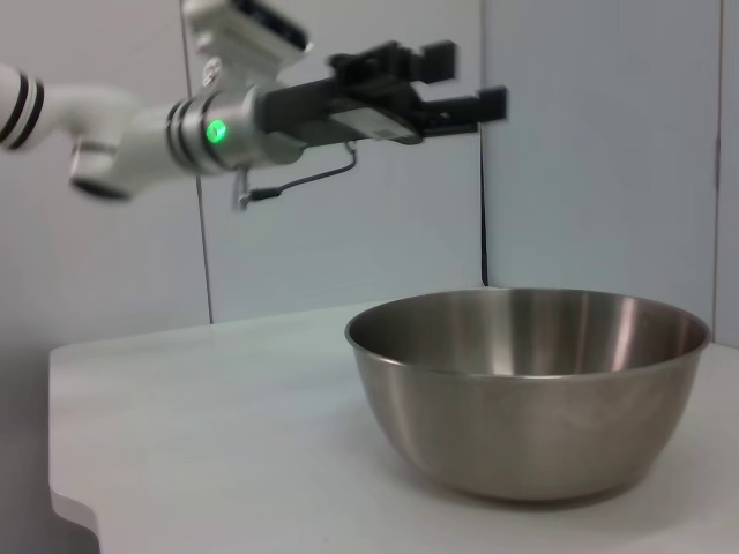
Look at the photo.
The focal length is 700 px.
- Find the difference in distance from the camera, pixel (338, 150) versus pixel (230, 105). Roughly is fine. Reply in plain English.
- Close to 399 mm.
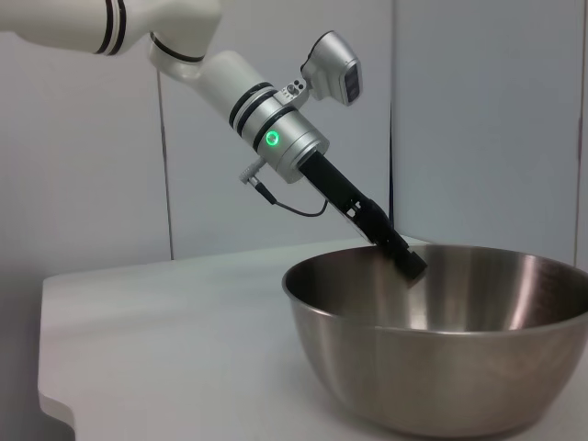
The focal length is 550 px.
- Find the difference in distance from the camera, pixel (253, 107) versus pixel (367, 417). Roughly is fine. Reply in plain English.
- Close to 146 mm.
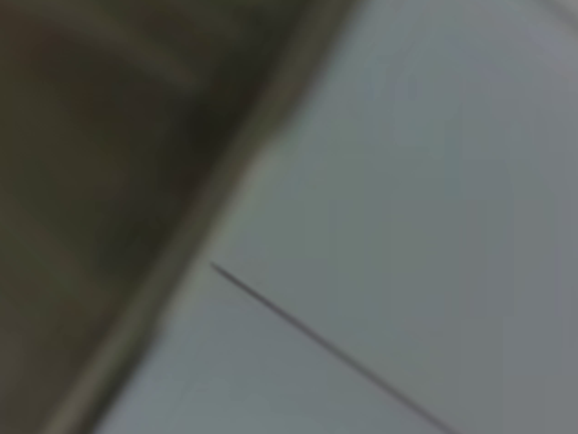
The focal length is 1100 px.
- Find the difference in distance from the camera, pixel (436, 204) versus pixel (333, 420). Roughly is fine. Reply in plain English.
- Close to 118 mm.
